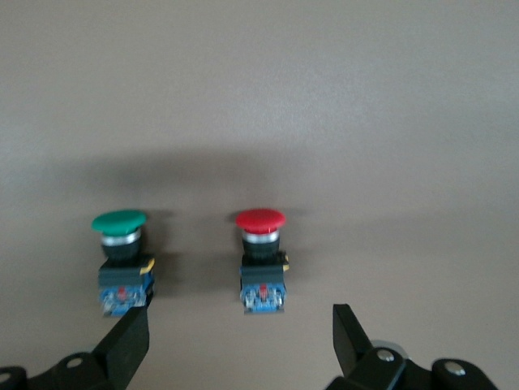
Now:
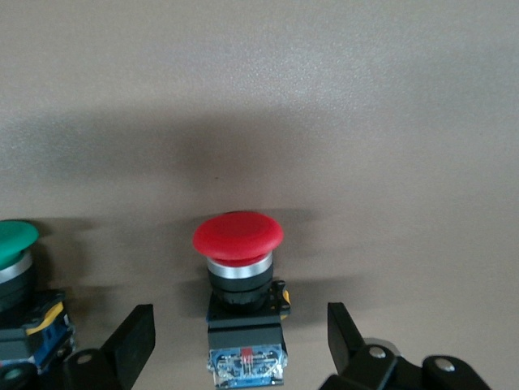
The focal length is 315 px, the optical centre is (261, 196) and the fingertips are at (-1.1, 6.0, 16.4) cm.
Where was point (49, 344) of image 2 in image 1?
[147, 283]
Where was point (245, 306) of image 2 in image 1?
[263, 260]
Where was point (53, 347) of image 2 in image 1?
[148, 285]
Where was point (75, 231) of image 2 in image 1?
[163, 218]
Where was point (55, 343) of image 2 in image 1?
[148, 284]
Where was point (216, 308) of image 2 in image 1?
[246, 260]
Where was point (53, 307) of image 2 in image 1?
[150, 262]
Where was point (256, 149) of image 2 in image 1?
[271, 172]
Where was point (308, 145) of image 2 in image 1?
[301, 171]
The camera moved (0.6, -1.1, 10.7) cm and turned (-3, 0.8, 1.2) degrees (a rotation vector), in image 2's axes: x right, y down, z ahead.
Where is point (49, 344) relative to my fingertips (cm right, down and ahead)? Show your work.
In image 1: (147, 283)
Lens distortion: small
With the camera's turn undone = (147, 283) rotated by (3, -0.8, -1.2) degrees = (145, 268)
Disparity in x = 145 - 49 = 96 px
Pixels from centre = 145 - 261 = -116 px
Depth = (focal length * move right - pixels from centre * move ahead) / disparity = (315 * 0.6 - (-116) * 10.7) / 96 = (189 - (-1241.2)) / 96 = 1430.2 / 96 = 14.9 cm
Right of the camera: about -10.2 cm
Down from the camera: about 7.1 cm
Offset = (right, down, depth) - fingertips = (-10.2, 7.1, 14.9) - (-1.1, 6.0, 16.4) = (-9.1, 1.1, -1.5) cm
If I closed now, would that point be between the fingertips? no
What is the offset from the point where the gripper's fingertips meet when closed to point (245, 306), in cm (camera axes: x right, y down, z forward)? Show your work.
In image 1: (263, 260)
Lens distortion: small
With the camera's turn undone = (263, 260) rotated by (3, -0.8, -1.2) degrees = (260, 243)
Disparity in y = 243 - 306 = -63 px
Pixels from centre = 243 - 196 = 47 px
Depth = (focal length * move down - pixels from centre * move ahead) / disparity = (315 * (-1.1) - 47 * 10.7) / (-63) = (-346.5 - 502.9) / (-63) = -849.4 / (-63) = 13.5 cm
Right of the camera = (x - centre x) * depth / focal length = (245 - 261) * 13.5 / 315 = -0.7 cm
Down from the camera = (y - centre y) * depth / focal length = (306 - 196) * 13.5 / 315 = 4.7 cm
Offset = (right, down, depth) - fingertips = (-0.7, 4.7, 13.5) - (-1.1, 6.0, 16.4) = (0.4, -1.3, -2.9) cm
If I closed now, would that point be between the fingertips? maybe
